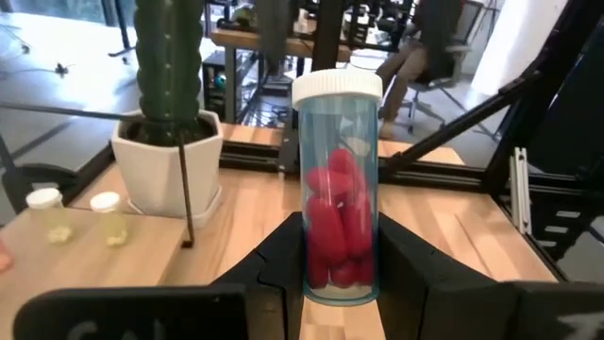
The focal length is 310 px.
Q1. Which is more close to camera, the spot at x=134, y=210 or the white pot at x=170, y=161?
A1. the white pot at x=170, y=161

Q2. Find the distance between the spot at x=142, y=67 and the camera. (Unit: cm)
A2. about 33.6 centimeters

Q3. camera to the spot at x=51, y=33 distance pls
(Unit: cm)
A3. about 406.5 centimeters

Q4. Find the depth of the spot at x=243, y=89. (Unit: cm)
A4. about 243.4 centimeters

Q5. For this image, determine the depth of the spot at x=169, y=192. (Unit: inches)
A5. about 15.1 inches

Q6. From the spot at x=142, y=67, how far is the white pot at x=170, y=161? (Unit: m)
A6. about 0.108 meters

